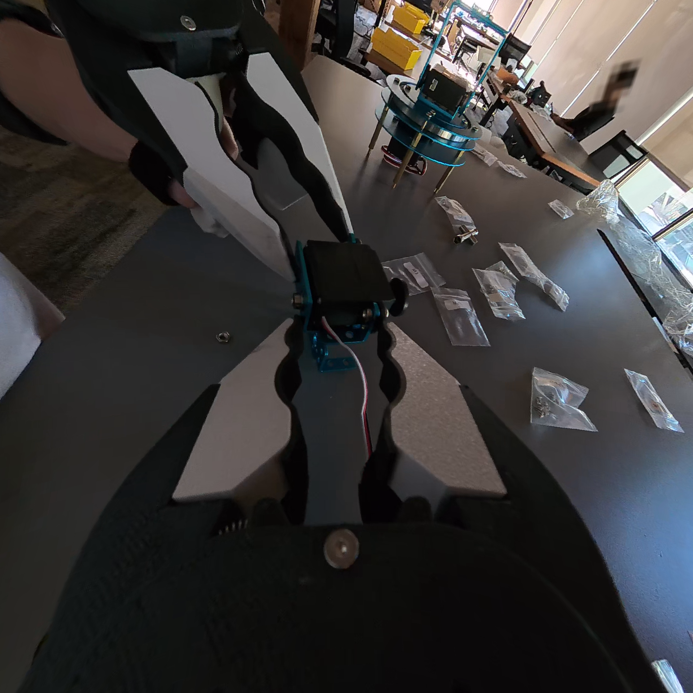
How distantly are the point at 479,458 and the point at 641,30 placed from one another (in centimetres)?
720.1

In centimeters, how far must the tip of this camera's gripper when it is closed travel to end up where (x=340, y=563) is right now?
11.3

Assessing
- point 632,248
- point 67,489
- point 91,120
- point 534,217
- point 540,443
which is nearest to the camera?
point 67,489

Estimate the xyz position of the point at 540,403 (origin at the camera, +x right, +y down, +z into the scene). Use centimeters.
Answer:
(15.5, 4.5, 23.3)

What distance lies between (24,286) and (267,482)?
17.4cm

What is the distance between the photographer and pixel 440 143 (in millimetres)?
295

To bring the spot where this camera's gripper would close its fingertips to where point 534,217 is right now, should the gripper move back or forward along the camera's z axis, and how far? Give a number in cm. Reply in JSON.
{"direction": "forward", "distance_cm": 30.6}

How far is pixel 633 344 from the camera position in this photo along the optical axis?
1.145ft

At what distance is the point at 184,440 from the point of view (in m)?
0.075

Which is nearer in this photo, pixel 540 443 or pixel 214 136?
pixel 214 136

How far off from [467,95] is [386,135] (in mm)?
159

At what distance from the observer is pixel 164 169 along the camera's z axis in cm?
14.5

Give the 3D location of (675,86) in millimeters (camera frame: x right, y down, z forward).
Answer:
(3838, -3030, 3388)

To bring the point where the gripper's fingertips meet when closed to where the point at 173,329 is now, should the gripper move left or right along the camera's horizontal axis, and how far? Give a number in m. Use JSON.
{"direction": "left", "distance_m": 0.096}

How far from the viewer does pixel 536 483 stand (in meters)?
0.064

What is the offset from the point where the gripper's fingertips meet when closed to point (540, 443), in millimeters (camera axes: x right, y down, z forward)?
(145, 85, 62)

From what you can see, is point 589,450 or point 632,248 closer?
point 589,450

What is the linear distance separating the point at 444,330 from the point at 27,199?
74.82 inches

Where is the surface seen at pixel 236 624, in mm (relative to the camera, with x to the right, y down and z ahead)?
(-16, 40, 42)

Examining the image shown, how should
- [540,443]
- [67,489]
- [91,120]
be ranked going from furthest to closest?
[540,443], [91,120], [67,489]

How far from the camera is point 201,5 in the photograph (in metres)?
0.129

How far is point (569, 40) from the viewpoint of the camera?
4.804m

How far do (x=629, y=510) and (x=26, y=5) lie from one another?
0.469 meters

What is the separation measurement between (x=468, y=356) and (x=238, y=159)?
27.4cm

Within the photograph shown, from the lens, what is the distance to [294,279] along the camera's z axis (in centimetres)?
14.9

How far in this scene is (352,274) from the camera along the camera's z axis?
0.474 ft

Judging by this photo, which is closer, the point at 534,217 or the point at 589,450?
the point at 589,450
